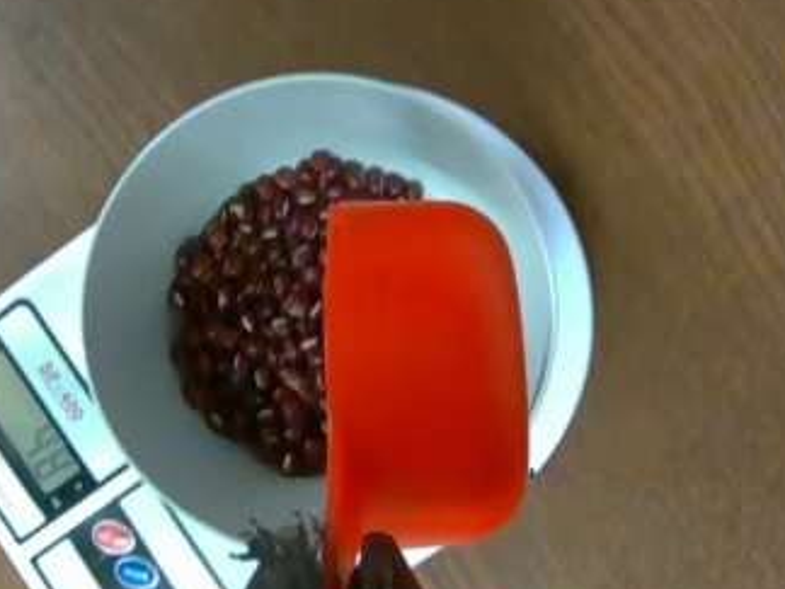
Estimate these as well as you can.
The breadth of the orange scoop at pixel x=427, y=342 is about 28 mm.
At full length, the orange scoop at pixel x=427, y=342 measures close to 49 mm.
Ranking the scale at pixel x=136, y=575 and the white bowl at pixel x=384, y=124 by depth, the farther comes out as the scale.
